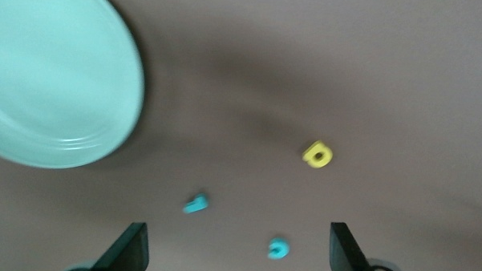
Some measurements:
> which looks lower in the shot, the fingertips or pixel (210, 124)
the fingertips
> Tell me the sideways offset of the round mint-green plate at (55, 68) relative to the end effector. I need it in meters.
0.187 meters left
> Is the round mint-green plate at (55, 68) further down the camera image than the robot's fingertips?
no
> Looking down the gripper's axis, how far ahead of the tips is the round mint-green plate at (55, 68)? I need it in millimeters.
143 millimeters
